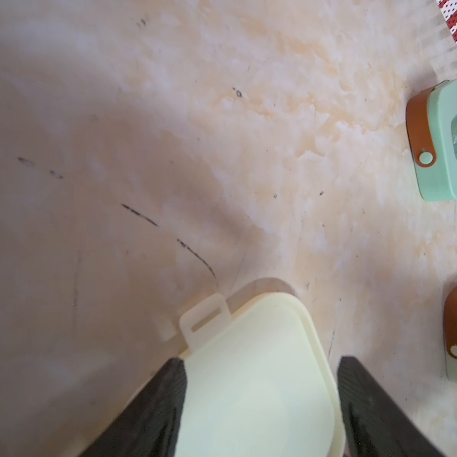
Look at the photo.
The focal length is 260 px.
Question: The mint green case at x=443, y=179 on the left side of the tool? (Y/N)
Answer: N

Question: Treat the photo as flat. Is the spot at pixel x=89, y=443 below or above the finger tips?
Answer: Below

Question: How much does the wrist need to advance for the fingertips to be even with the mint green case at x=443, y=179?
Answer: Approximately 17.9 centimetres

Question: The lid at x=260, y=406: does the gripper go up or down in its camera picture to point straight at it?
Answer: Down

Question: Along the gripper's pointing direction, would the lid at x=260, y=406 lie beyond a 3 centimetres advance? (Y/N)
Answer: N

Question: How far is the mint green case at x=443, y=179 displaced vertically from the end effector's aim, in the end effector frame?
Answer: 1.3 centimetres up

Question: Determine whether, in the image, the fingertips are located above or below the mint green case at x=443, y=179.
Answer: Below

